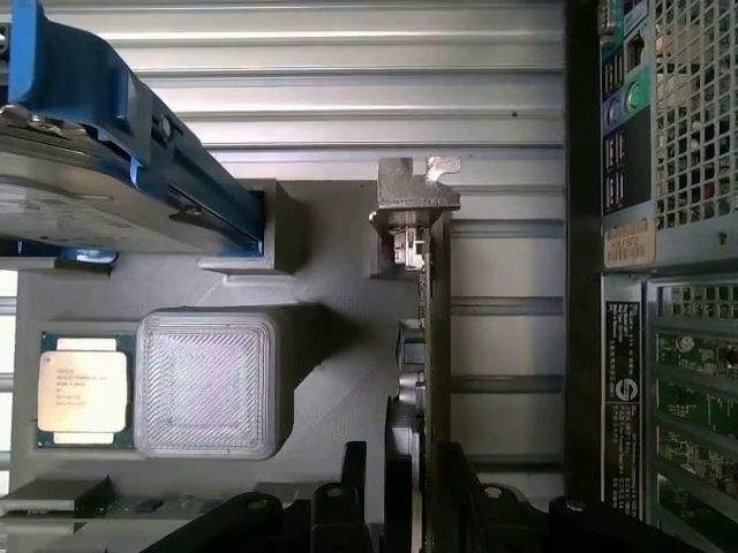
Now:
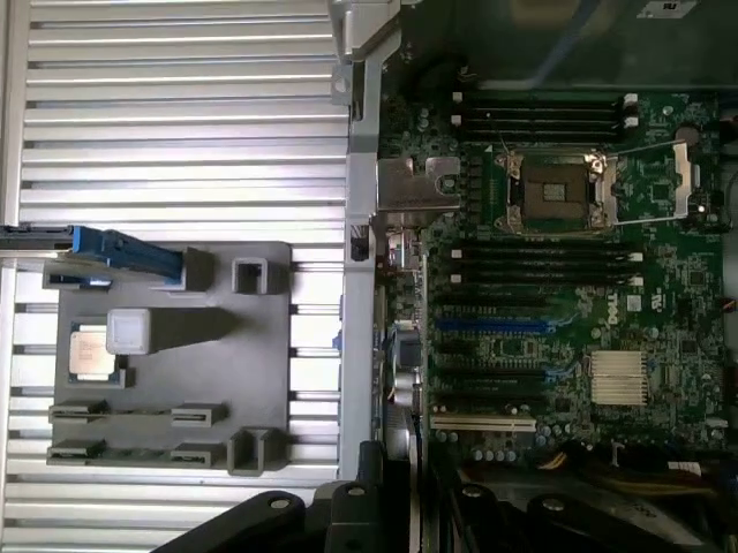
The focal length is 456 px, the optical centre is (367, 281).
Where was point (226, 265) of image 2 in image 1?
[334, 226]
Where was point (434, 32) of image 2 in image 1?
out of view
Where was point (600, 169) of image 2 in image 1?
out of view
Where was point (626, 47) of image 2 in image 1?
out of view
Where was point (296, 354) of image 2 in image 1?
[464, 388]
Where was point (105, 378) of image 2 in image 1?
[107, 440]
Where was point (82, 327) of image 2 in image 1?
[62, 343]
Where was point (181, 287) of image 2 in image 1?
[265, 263]
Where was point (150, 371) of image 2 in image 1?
hidden
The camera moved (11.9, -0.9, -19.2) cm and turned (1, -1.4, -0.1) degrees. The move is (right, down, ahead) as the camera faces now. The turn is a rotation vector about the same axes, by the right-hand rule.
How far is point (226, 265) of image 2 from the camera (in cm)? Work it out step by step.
Same point in image 1: (334, 226)
Lens distortion: small
With the camera's turn undone = (334, 226) rotated by (-1, 1.4, 0.1) degrees = (345, 234)
Parallax in x = 345 − 226 = 119 px
Pixels from centre = 345 − 367 = -22 px
Depth = (focal length × move right − pixels from centre × move ahead) / parallax = (456 × 11.9 − (-22) × (-19.2)) / 119 = (5426.4 − 422.4) / 119 = 5004 / 119 = 42.1 cm
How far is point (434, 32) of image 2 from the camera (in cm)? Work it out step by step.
Same point in image 1: out of view, so can't triangulate
Depth by eye ≈ 32.6 cm
